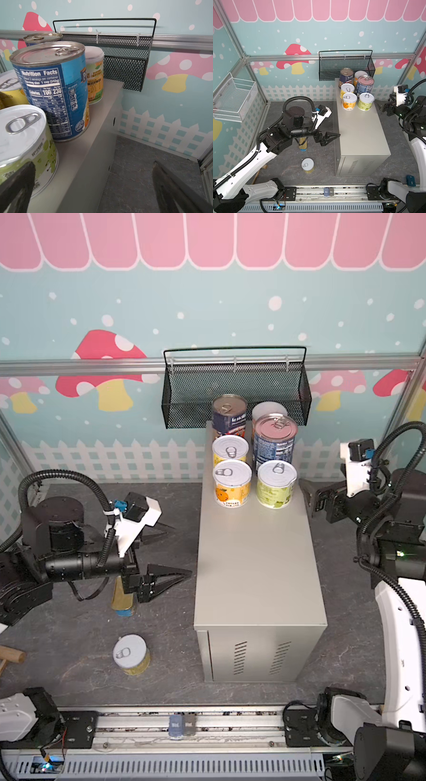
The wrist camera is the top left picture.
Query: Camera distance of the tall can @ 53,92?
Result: It's roughly 12.0cm from the lens.
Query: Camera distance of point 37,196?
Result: It's roughly 12.0cm from the lens.
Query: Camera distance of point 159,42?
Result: It's roughly 37.4cm from the lens.
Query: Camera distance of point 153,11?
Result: It's roughly 36.2cm from the lens.
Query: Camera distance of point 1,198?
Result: It's roughly 5.9cm from the lens.
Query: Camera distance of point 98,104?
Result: It's roughly 23.8cm from the lens.
